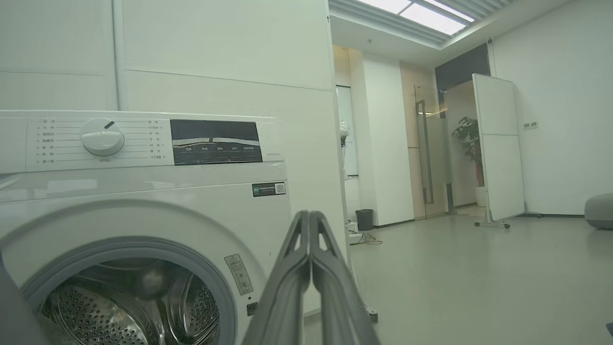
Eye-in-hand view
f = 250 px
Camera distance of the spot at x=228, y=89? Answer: 86.4 centimetres
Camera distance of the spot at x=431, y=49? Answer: 334.3 centimetres
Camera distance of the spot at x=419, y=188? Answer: 360.4 centimetres
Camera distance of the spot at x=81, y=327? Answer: 51.4 centimetres
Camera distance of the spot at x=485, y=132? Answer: 280.7 centimetres
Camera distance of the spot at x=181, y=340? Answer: 61.6 centimetres
